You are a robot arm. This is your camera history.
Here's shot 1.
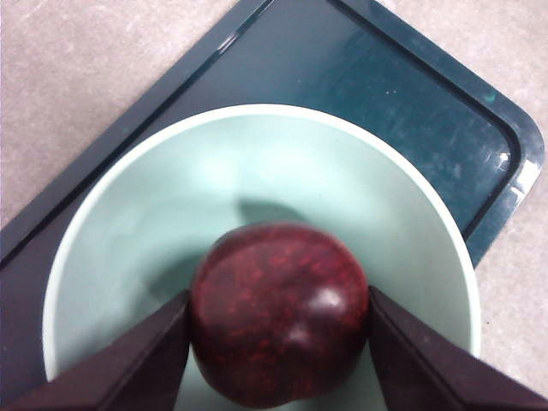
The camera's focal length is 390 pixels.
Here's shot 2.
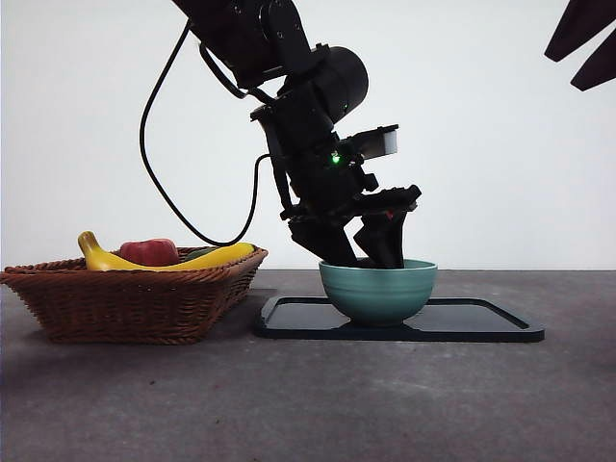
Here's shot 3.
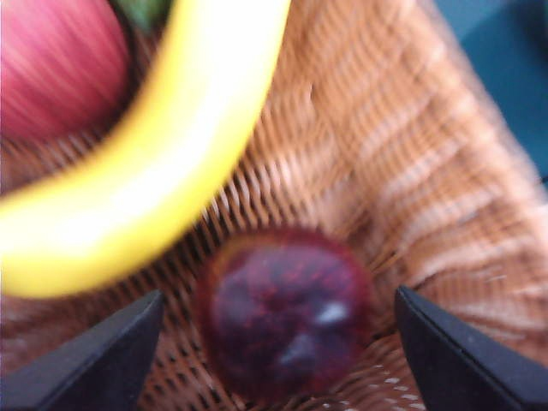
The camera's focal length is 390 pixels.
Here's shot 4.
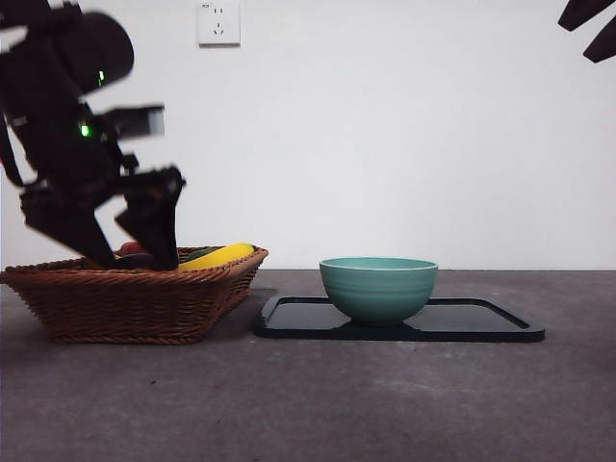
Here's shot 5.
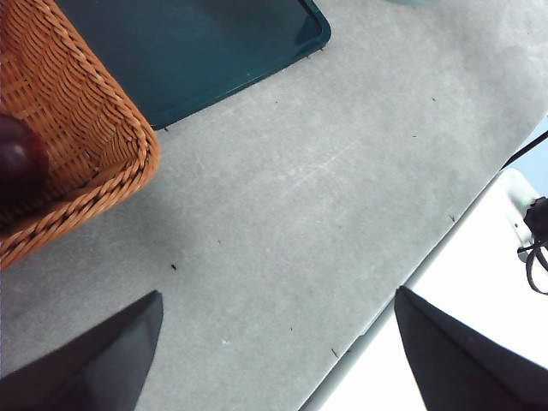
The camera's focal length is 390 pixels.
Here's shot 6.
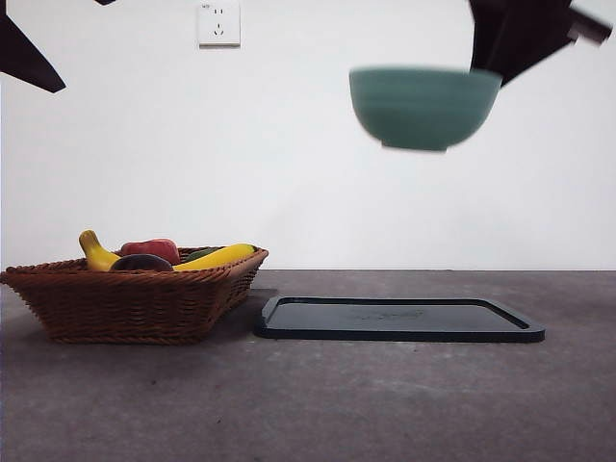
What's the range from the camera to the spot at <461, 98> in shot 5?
52.8 cm.
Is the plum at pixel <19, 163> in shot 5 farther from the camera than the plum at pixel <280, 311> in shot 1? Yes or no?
Yes.
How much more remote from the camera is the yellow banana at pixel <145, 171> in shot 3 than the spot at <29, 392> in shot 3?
6.5 cm.
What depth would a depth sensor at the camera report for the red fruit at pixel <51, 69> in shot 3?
12.9 cm.
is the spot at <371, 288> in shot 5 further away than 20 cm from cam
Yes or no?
Yes.
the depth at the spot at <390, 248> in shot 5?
40.4 cm.
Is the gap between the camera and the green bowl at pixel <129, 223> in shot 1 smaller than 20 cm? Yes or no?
Yes.
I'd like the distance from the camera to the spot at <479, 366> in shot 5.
7.8 cm.
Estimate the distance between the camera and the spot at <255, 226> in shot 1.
12.2 cm.
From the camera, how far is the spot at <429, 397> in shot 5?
10.0 cm.
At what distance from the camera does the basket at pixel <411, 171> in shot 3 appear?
15.7 cm.
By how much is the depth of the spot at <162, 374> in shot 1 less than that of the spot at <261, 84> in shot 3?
5.4 cm.
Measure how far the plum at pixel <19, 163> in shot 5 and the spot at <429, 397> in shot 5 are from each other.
25.6 cm.
